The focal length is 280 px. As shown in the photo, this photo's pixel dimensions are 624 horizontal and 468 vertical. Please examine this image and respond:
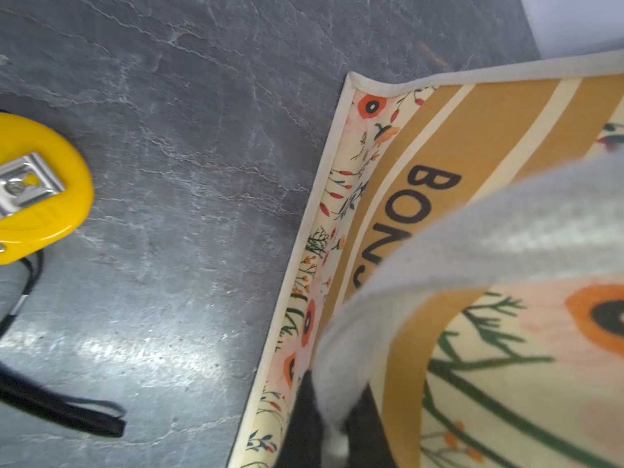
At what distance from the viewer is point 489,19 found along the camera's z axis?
1.123 feet

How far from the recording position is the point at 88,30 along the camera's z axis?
15.3 cm

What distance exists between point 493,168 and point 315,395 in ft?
0.34

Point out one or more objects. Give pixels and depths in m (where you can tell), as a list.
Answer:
- yellow tape measure (10, 183): 0.131 m
- white rope handle (526, 225)

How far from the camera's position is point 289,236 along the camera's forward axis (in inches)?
9.37

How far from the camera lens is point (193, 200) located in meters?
0.19

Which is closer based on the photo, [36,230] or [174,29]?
[36,230]

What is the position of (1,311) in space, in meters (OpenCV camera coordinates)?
(-0.161, 0.038, 0.154)

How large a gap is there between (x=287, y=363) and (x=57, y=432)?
15.0cm

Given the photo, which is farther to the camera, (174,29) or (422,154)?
(174,29)

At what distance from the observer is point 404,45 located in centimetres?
27.2

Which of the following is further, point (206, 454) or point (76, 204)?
point (206, 454)

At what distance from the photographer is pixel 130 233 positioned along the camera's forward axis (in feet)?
0.58

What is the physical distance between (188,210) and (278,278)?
0.09 m

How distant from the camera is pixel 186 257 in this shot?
198 mm

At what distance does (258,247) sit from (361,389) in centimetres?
16.3

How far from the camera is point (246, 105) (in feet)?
0.66

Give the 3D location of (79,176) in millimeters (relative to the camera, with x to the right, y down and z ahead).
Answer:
(-116, -27, 145)
